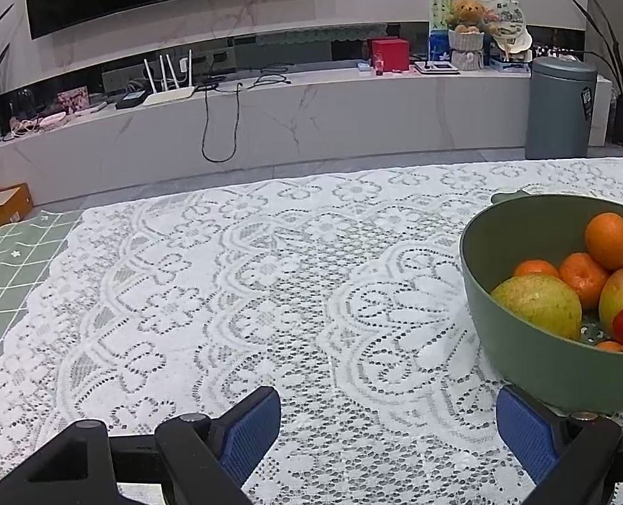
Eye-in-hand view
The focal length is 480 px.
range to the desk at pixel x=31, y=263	54.4 cm
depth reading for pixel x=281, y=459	27.8 cm
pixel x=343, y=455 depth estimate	27.6 cm
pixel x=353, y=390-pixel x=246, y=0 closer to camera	Pixel x=353, y=390
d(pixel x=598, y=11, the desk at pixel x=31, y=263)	228.0 cm
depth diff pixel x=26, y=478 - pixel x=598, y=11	-162.3 cm
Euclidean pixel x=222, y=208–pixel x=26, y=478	53.2 cm
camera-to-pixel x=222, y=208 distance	59.2 cm
